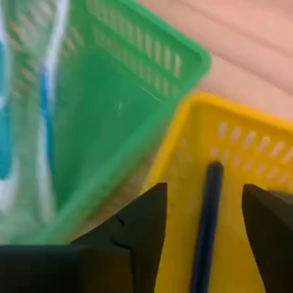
The forward offset of the slim dark stick located at 207,220 from the gripper's fingertips along the approach axis is 2.2cm.
